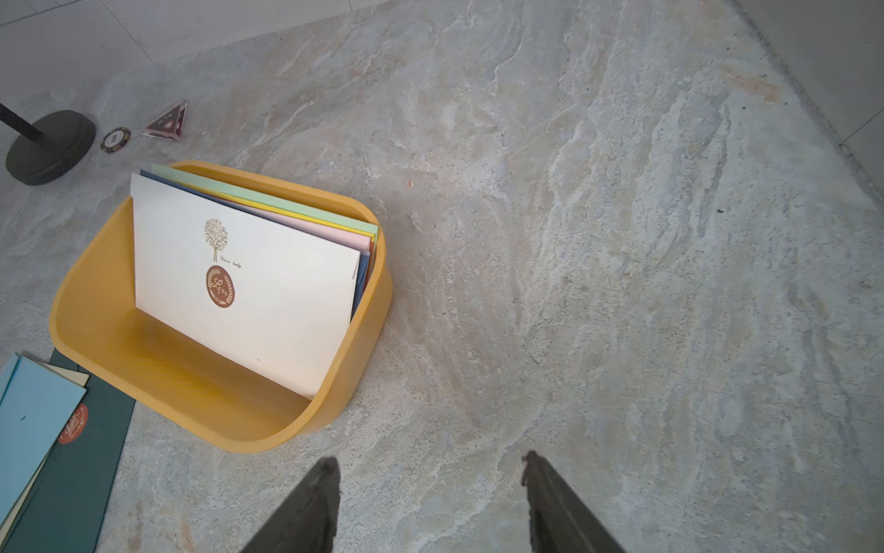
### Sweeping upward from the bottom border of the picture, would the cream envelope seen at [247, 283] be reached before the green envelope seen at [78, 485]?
no

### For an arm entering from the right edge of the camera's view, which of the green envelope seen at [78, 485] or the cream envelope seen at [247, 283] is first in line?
the cream envelope

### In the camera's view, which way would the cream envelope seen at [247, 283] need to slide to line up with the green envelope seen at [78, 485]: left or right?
left

